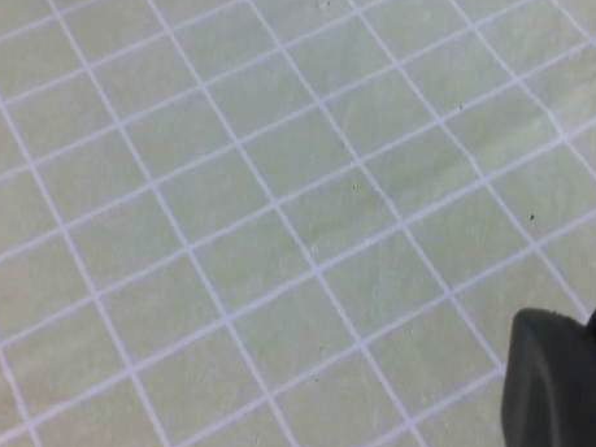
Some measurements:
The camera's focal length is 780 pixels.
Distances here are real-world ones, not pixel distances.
how far is it the spot at pixel x=543, y=224 to the spot at pixel x=172, y=78 180mm.
Please give distance of the spot at pixel x=240, y=407 from the spot at pixel x=190, y=185. 99mm.
Work out how far the spot at pixel x=29, y=260 is from the camera's viewpoint. 335mm.
The spot at pixel x=240, y=407 nearer to the lens than the spot at pixel x=365, y=46? True or false? True.
